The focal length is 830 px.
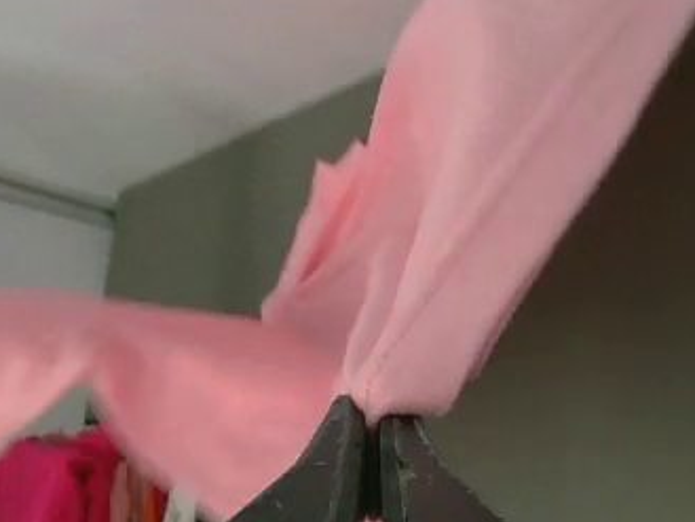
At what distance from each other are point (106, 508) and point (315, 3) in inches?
16.66

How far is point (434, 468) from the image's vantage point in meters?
0.105

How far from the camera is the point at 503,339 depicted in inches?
19.67

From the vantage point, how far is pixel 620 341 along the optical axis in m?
0.437

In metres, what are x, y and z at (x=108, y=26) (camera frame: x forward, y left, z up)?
(0.636, 0.178, 0.175)

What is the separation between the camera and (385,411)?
125 mm

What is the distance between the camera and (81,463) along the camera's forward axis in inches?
26.18

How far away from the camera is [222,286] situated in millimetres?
767

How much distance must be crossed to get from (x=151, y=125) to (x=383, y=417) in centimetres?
72.0

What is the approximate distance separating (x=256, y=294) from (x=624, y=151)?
35.8cm

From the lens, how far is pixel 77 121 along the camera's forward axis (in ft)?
2.658

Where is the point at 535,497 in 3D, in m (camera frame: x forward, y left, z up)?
(0.453, -0.105, -0.133)

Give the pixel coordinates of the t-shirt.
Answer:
(524, 140)

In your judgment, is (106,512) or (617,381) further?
(106,512)

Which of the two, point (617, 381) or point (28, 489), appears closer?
point (617, 381)

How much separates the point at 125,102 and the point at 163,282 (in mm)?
190

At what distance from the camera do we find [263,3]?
1.930 ft
